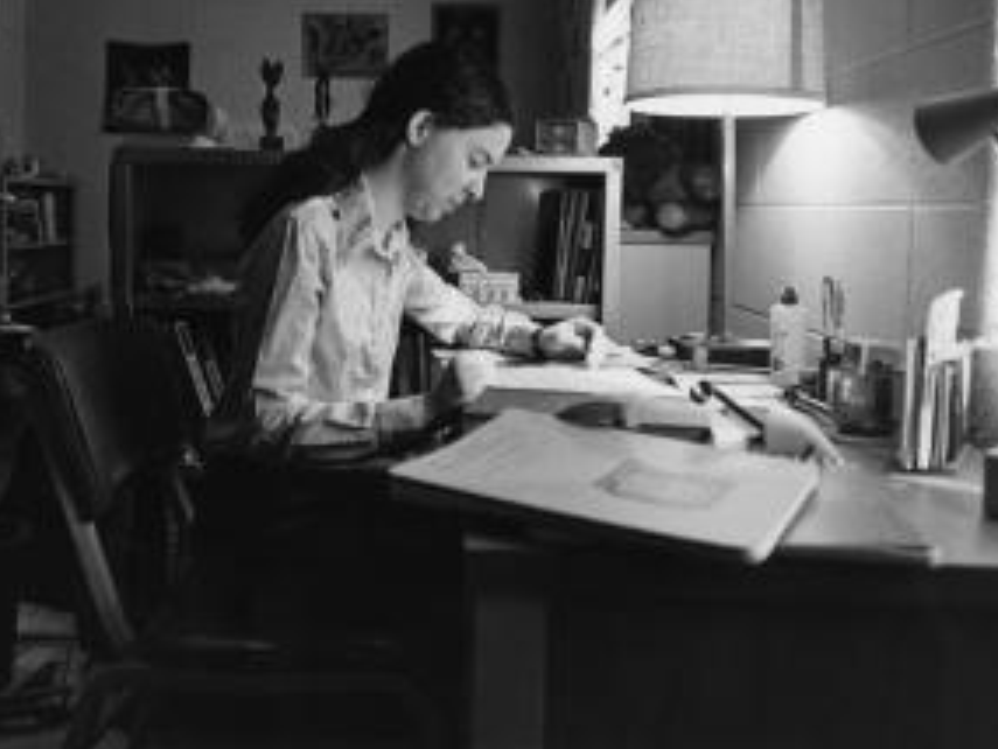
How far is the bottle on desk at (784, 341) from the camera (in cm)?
155.3
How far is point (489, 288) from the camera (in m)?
2.584
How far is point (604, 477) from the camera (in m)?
0.842
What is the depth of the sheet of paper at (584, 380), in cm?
145.0
